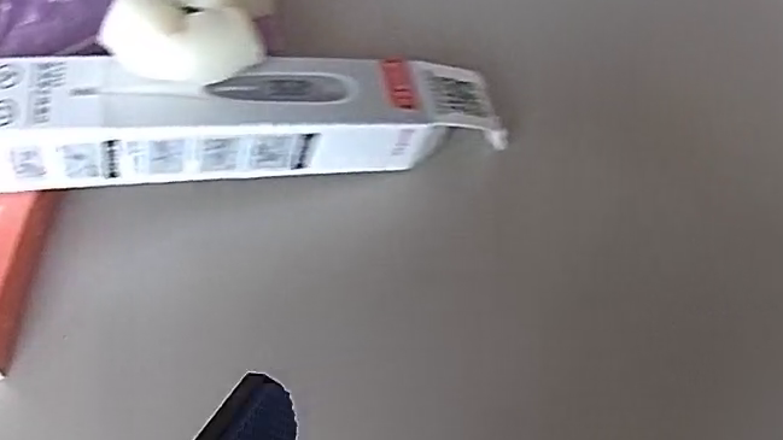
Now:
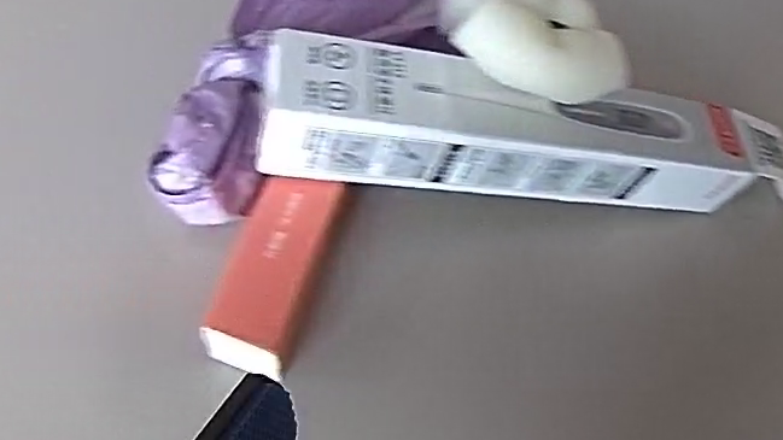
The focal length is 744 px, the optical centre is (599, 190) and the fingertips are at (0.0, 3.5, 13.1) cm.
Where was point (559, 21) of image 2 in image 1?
[193, 5]
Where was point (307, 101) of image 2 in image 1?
out of view
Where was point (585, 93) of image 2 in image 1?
[222, 71]
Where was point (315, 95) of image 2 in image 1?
out of view
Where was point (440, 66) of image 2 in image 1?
[98, 69]
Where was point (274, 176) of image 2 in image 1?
out of view
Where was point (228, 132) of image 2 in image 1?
out of view
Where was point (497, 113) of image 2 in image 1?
[148, 104]
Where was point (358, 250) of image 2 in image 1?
[64, 250]
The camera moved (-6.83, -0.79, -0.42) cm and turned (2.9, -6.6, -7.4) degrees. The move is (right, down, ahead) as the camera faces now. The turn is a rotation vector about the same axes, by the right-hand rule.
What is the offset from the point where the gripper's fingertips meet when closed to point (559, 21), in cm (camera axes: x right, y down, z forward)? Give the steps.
Same point in image 1: (193, 5)
Lens distortion: too large to triangulate
Depth ≈ 18.6 cm
Right of the camera = (x - centre x) · depth / focal length = (559 - 599) · 18.6 / 744 = -1.0 cm
Down from the camera = (y - centre y) · depth / focal length = (21 - 190) · 18.6 / 744 = -4.2 cm
Offset = (right, down, depth) - fingertips = (-1.0, -4.2, 18.6) - (0.0, 3.5, 13.1) = (-1.0, -7.7, 5.5) cm
Between the fingers? no
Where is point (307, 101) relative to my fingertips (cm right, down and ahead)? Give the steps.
Same point in image 1: out of view, so can't triangulate
Depth ≈ 15.6 cm
Right of the camera ≈ -6.5 cm
Down from the camera ≈ -2.0 cm
Offset = (right, down, depth) - fingertips = (-6.5, -2.0, 15.6) - (0.0, 3.5, 13.1) = (-6.5, -5.5, 2.5) cm
Between the fingers? no
